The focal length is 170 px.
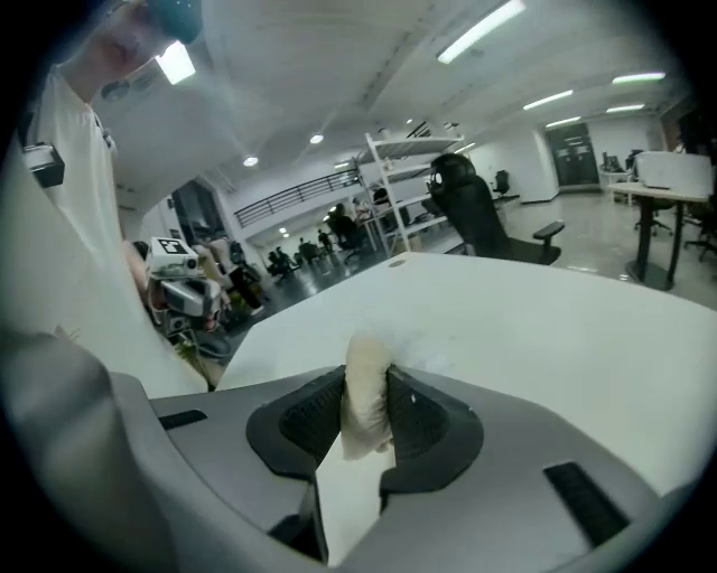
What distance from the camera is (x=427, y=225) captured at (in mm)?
2228

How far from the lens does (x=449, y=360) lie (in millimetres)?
152

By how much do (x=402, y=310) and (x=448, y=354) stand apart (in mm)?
120

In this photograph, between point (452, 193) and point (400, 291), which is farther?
point (452, 193)

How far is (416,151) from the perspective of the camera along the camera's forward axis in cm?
239.7

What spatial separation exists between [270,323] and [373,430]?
1.585 feet

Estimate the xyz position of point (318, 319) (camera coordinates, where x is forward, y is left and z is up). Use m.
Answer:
(0.370, 0.108, -0.079)

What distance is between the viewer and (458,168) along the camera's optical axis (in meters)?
0.64

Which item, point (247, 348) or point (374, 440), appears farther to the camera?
point (247, 348)

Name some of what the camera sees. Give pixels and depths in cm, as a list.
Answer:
- crumpled white tissue (366,393): 9.0 cm

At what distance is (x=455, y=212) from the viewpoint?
809mm

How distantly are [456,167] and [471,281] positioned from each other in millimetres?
699

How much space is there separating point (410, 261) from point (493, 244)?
56.6 cm

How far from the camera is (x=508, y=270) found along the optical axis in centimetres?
24.4

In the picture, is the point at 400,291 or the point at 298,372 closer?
the point at 298,372

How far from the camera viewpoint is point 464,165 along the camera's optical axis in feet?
2.02

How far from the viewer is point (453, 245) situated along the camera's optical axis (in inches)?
97.82

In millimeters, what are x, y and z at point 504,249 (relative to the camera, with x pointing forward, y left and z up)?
(690, -680, 175)
